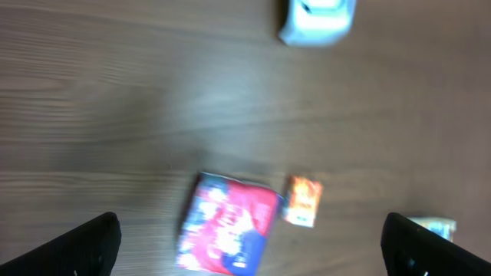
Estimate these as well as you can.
For a 0.03m opening, is the small orange tissue packet narrow enough? (yes/no)
No.
Please report the distance between the lens and the small orange tissue packet. In m, please.
0.403m.
